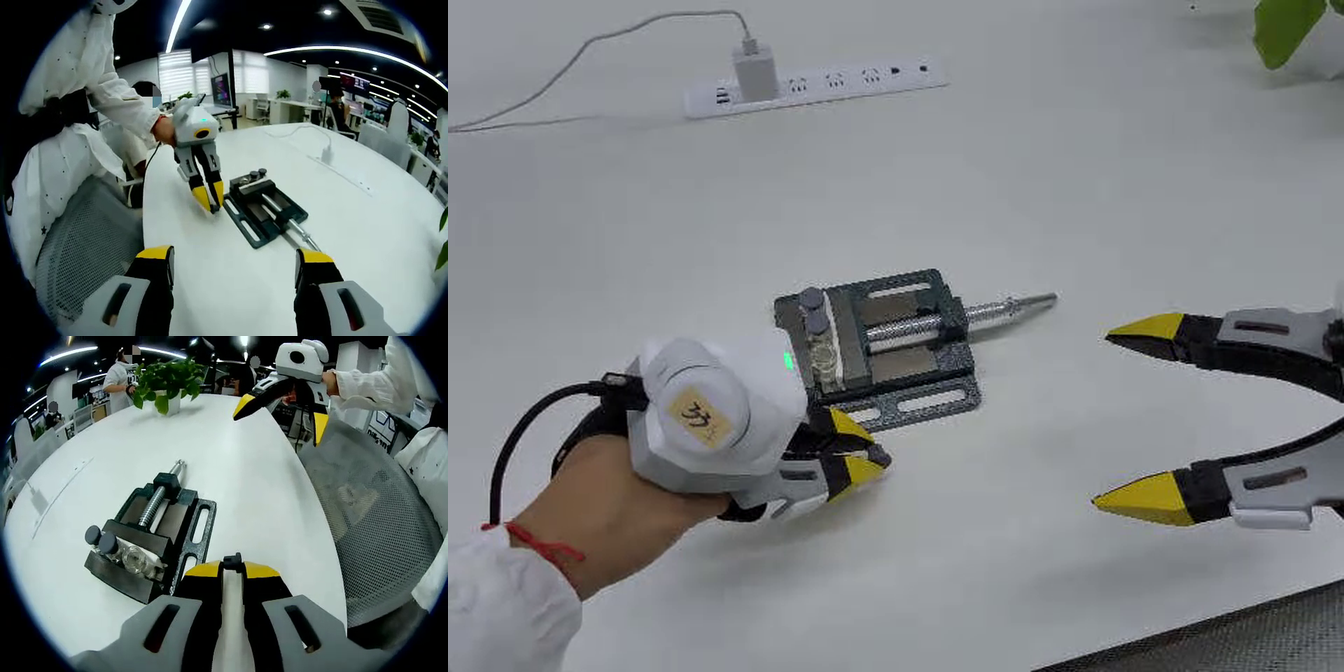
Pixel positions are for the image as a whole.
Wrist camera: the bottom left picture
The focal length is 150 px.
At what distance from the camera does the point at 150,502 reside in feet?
0.491

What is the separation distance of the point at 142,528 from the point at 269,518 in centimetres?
16.4

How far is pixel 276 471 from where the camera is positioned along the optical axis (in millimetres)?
304

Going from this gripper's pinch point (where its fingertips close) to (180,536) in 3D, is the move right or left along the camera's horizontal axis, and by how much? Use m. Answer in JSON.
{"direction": "left", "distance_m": 0.055}

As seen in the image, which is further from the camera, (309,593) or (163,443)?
(163,443)

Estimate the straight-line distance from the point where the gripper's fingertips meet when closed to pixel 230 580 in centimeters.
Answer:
3.4

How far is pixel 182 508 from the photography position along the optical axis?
16.6 cm

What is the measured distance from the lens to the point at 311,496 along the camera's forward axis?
256 millimetres

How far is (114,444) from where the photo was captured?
33.4 cm

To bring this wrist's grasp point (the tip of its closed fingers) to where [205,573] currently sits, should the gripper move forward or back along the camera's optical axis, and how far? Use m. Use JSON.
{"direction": "back", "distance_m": 0.025}

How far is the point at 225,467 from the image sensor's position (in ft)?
0.939

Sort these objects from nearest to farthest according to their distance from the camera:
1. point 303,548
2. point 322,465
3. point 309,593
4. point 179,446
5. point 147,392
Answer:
1. point 309,593
2. point 303,548
3. point 322,465
4. point 179,446
5. point 147,392

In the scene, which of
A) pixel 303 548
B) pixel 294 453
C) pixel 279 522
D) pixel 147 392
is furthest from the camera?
pixel 147 392

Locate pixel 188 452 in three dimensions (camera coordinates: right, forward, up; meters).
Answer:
(-0.092, 0.315, 0.107)

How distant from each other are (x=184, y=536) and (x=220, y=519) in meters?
0.056

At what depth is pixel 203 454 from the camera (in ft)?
1.029

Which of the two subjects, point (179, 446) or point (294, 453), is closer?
point (179, 446)

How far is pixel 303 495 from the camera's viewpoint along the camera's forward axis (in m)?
0.255

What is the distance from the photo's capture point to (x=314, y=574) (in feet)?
0.480

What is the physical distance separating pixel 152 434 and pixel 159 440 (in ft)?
0.227

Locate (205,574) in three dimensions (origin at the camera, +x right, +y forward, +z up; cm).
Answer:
(-1.6, 8.8, -5.0)

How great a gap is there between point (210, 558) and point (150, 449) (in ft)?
0.995

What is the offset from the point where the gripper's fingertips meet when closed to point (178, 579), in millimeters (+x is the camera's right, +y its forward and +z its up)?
(-55, 11, -21)

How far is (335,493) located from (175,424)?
52.5 cm

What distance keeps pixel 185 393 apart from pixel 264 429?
0.455m

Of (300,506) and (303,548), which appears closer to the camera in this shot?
(303,548)

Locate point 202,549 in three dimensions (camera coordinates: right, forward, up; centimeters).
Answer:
(-2.9, 15.4, -5.4)
